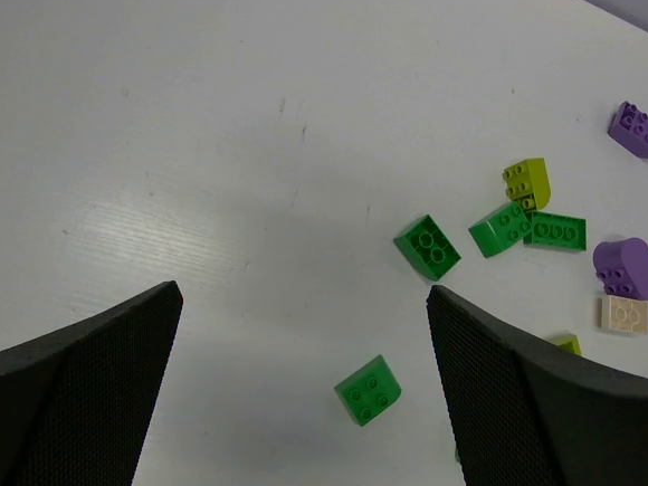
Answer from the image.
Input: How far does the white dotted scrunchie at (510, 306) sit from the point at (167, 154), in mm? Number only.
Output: Not in view.
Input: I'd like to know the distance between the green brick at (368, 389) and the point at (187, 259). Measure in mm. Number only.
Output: 168
